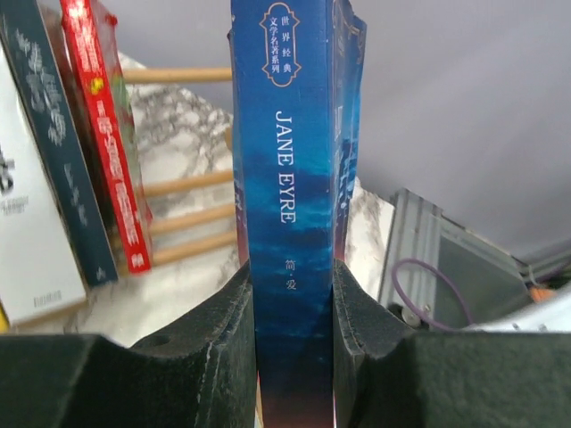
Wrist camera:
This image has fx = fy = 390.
The estimated depth of the spot at <340, 288> from the camera is eleven centimetres.
Relative to the spot at <31, 19>, the spot at <451, 247> is further back by forty centimetres.
A straight line from the spot at <45, 252> to the spot at <332, 153> would be twenty-two centimetres long.
The spot at <45, 252> is at a depth of twenty-five centimetres.
The camera is separated from the spot at <198, 401> by six centimetres.
